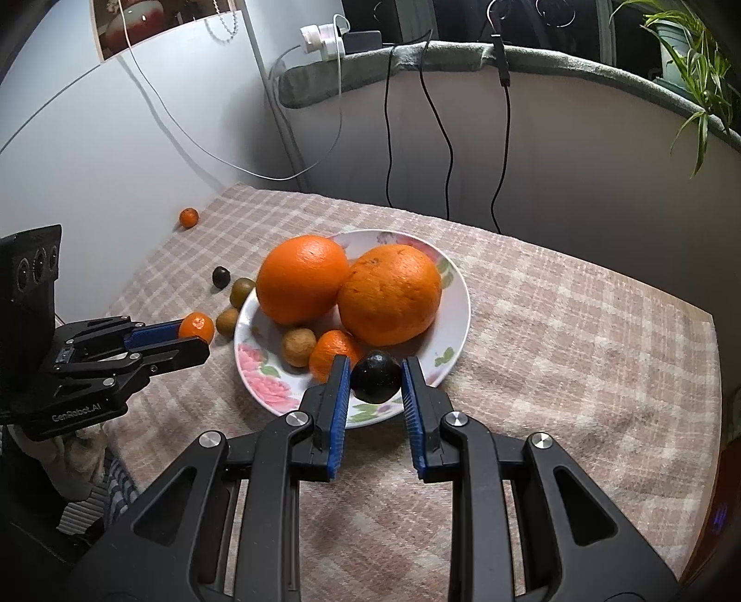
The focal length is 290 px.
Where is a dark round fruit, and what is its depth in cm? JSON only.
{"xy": [375, 376], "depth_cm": 11.7}
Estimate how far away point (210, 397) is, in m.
0.203
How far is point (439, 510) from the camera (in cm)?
12.7
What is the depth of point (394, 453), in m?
0.158
